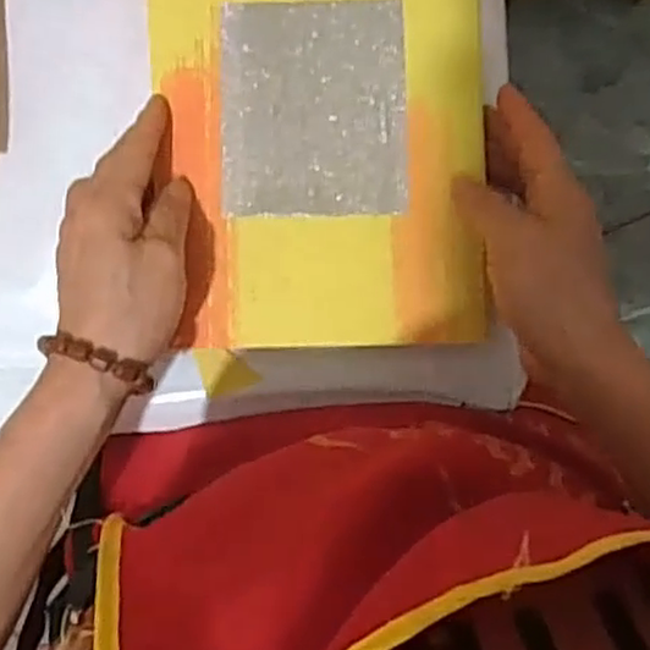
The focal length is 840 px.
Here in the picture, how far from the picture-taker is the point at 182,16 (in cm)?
40.0

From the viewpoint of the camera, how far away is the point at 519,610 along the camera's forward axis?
0.766 ft

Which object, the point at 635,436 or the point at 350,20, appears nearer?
the point at 635,436

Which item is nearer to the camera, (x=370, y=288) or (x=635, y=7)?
(x=370, y=288)

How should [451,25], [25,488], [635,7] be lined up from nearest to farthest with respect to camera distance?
1. [25,488]
2. [451,25]
3. [635,7]

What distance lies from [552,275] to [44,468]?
218mm

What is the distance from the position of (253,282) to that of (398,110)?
4.37 inches

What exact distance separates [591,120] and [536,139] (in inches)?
39.63

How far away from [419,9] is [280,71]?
7.5 cm

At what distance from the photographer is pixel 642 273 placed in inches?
52.42

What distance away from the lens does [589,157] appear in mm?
1314

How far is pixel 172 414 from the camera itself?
43.6 centimetres

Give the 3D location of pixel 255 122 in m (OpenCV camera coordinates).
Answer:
(-0.034, -0.100, 0.407)

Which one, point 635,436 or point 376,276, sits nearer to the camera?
point 635,436

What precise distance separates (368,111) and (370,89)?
0.011 metres

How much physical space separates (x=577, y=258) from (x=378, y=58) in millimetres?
141

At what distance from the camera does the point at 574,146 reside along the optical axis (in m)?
1.307

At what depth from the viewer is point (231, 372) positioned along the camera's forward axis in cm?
43.1

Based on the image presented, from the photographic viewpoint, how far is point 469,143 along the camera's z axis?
407mm

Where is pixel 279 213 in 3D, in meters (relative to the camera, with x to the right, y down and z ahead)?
(-0.023, -0.055, 0.408)

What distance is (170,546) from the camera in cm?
26.6

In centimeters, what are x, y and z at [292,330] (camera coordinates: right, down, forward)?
(-1.6, 0.2, 41.1)

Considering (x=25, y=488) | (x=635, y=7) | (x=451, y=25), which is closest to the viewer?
(x=25, y=488)
